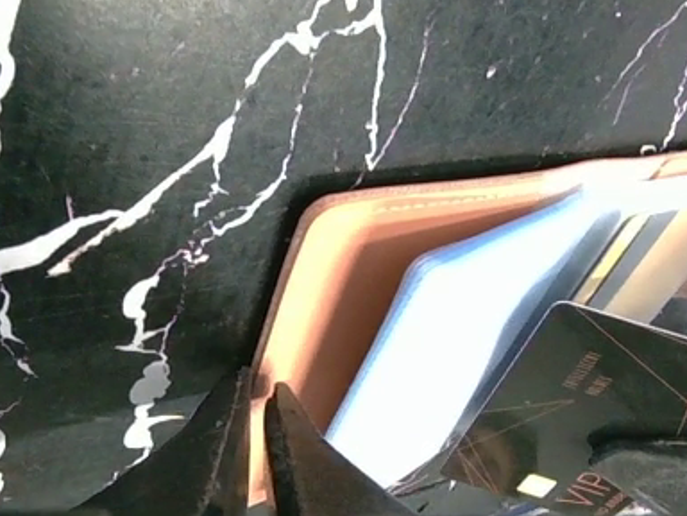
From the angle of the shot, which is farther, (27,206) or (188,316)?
(188,316)

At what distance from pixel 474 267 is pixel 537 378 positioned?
0.07 meters

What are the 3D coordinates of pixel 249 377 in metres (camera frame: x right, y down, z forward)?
(-0.019, 0.024, 0.139)

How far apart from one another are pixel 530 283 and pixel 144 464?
106 millimetres

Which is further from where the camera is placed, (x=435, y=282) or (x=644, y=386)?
(x=644, y=386)

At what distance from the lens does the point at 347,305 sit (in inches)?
5.83

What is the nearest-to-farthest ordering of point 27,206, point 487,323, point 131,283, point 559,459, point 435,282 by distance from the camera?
point 27,206 < point 131,283 < point 435,282 < point 487,323 < point 559,459

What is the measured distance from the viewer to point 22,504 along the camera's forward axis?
0.463ft

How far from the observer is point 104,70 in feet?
0.29

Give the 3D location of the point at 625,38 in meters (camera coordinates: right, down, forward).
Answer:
(0.054, -0.042, 0.143)

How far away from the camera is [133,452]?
14.9 cm

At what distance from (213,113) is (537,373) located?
0.417 ft

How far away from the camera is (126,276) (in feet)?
0.37

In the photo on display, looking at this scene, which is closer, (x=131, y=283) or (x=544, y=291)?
(x=131, y=283)

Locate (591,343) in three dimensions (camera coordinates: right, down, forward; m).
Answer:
(0.062, 0.022, 0.184)

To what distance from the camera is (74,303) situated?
4.39 inches

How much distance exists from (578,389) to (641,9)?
0.318 ft

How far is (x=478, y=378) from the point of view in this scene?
0.627ft

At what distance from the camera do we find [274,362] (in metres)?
0.15

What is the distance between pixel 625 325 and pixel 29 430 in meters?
0.14

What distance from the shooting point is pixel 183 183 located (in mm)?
107

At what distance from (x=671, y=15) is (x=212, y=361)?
113mm

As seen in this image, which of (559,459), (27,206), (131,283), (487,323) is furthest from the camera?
(559,459)
